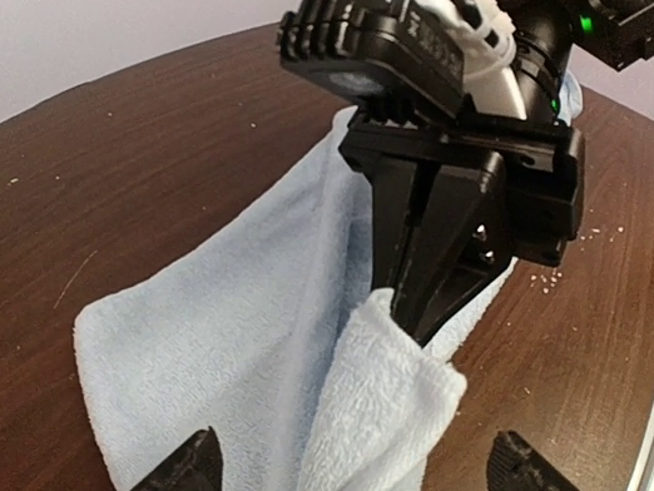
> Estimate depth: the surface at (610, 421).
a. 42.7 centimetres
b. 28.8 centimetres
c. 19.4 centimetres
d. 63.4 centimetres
c
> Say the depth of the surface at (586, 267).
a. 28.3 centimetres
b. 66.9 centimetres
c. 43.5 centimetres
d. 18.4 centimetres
a
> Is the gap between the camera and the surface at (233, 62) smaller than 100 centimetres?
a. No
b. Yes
b
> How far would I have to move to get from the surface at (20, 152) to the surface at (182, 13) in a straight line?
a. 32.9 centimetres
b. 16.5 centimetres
a
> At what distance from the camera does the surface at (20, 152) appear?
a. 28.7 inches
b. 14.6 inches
b
